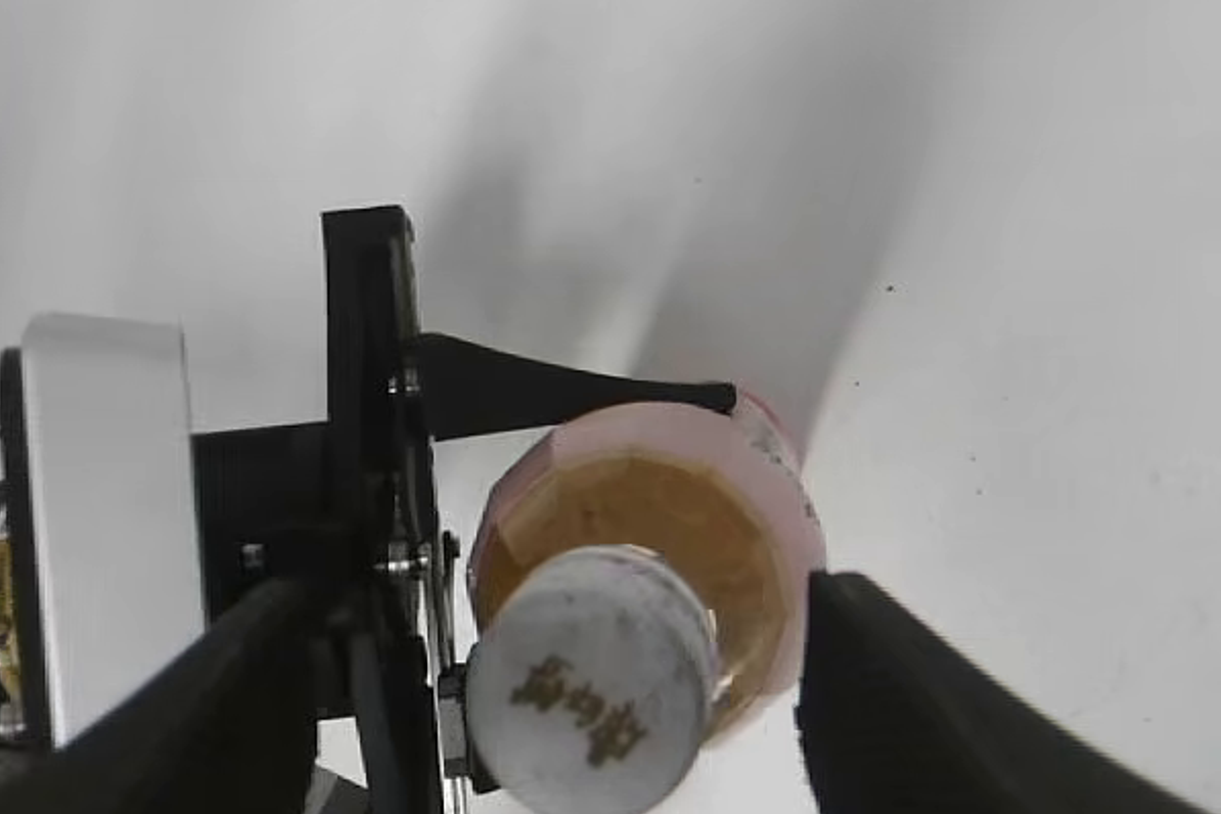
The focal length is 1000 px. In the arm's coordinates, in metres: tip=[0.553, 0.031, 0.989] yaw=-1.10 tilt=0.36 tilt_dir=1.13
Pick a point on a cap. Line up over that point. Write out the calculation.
Cap: pixel (596, 686)
Where the gripper would land: (561, 651)
Offset right in the image ≈ 0.006 m
Offset up in the image ≈ -0.002 m
Image right, in the arm's axes = (cos(yaw), sin(yaw)) = (cos(-1.10), sin(-1.10)) = (0.454, -0.891)
Image up, in the arm's axes = (-sin(yaw), cos(yaw)) = (0.891, 0.454)
Move = offset right × image right + offset up × image up = 0.006 × (0.454, -0.891) + (-0.002) × (0.891, 0.454) = (0.001, -0.006) m
Target = tip + move = (0.553, 0.031) + (0.001, -0.006) = (0.554, 0.025) m
Distance to move = √(0.001² + (-0.006)²) = 0.006 m
Lined up already (within 0.02 m)? 0.006 < 0.02, so yes
